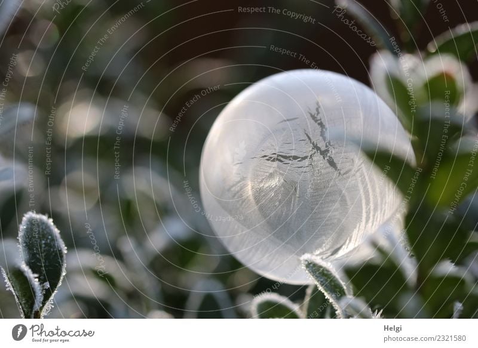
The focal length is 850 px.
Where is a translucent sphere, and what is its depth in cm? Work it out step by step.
Location: (299, 170)
Opposite edges: (234, 254), (365, 86)
Size in the image = √((365 − 234)² + (254 − 86)²) = 213 px
True size ≈ 4.7 cm
Distance = focal length × true size ÷ size in the image = 850 × 4.7 ÷ 213 = 18.8 cm
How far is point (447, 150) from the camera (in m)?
0.174
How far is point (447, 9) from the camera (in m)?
0.230
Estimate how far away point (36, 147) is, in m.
0.249
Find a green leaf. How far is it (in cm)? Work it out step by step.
Location: (42, 253)
Opposite edges: (34, 213), (47, 312)
Size in the image = √((47 − 34)² + (312 − 213)²) = 100 px
True size ≈ 1.9 cm
Distance = focal length × true size ÷ size in the image = 850 × 1.9 ÷ 100 = 16.1 cm
